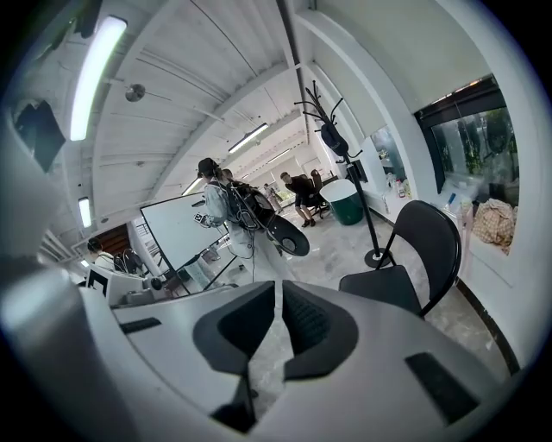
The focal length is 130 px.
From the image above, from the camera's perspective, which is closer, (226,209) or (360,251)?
(226,209)

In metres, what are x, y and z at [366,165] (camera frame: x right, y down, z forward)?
(1.254, -0.732, 1.541)

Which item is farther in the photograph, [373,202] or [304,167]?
[304,167]

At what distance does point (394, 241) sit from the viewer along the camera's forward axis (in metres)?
1.173

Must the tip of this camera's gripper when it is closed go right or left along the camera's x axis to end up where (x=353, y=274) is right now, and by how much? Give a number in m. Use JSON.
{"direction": "right", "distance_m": 0.494}

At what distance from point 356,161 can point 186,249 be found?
3344 millimetres

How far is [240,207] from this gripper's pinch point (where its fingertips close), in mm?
910

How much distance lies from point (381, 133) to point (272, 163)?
3997mm

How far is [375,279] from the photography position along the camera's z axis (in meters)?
0.595

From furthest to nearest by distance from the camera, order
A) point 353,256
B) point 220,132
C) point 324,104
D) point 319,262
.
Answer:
point 220,132, point 324,104, point 319,262, point 353,256

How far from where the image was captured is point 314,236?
2.417 meters

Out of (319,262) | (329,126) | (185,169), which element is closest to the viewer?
(329,126)

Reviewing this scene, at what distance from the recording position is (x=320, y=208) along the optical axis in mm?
3262

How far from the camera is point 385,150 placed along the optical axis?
1438mm

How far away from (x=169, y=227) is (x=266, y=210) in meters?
1.430

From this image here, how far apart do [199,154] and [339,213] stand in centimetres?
365.2

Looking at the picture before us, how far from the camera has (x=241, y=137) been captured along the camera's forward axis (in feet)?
10.986

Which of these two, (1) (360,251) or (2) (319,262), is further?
(2) (319,262)

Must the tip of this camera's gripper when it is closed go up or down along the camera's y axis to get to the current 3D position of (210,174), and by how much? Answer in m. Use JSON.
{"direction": "up", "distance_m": 0.419}

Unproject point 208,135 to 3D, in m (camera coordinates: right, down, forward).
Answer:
(-1.543, -1.865, 2.455)

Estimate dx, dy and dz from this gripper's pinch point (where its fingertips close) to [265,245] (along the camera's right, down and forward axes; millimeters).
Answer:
(-94, 196, 1029)

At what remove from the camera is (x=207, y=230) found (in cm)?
197.7

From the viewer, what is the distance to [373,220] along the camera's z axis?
70.46 inches

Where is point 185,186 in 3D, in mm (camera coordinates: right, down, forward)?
(-3332, -1117, 4102)

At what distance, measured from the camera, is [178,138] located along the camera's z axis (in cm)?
204.7

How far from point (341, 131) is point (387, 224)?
6.235ft

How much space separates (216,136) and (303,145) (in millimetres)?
3149
